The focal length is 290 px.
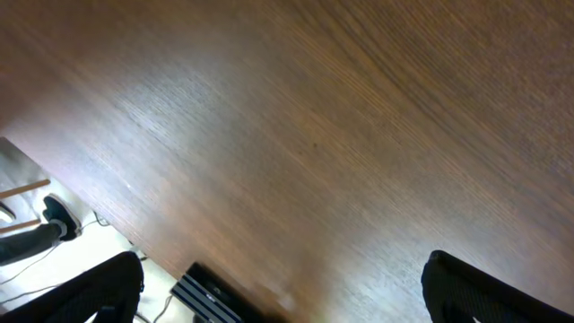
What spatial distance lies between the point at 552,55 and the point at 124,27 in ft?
1.170

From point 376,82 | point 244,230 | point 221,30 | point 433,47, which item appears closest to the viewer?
point 433,47

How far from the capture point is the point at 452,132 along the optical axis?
0.230m

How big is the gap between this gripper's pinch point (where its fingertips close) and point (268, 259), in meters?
0.264

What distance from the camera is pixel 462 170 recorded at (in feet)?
0.785

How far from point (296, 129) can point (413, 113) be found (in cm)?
10.0

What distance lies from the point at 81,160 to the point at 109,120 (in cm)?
9.0

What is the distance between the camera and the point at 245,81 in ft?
0.879

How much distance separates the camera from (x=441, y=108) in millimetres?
226

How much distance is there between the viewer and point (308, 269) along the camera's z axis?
332 millimetres

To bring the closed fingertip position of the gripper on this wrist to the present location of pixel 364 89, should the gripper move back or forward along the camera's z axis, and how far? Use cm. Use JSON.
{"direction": "forward", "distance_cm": 14.3}

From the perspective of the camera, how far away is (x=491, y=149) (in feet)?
0.744

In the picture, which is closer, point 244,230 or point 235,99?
point 235,99

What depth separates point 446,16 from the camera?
0.666 feet

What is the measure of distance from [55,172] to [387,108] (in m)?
0.448

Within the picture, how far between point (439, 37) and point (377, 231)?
0.177 metres

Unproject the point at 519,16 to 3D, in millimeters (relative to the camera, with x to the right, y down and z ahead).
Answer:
(153, -97, 191)

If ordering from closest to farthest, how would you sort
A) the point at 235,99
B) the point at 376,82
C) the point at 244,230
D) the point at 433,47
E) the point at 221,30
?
the point at 433,47, the point at 376,82, the point at 221,30, the point at 235,99, the point at 244,230

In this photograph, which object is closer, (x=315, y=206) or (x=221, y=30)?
(x=221, y=30)

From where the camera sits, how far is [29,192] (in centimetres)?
129.5

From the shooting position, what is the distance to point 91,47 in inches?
12.05

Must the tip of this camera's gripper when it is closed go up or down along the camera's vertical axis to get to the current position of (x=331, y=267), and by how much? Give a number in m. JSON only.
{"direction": "down", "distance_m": 0.082}

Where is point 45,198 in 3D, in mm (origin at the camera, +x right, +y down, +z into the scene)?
(-1063, 158, 1260)

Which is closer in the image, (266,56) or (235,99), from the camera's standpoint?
(266,56)

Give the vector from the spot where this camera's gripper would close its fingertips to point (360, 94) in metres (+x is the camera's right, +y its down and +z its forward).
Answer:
(0.061, -0.090, 0.146)

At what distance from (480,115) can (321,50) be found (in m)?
0.133

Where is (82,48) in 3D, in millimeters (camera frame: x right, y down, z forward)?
(-222, -124, 310)
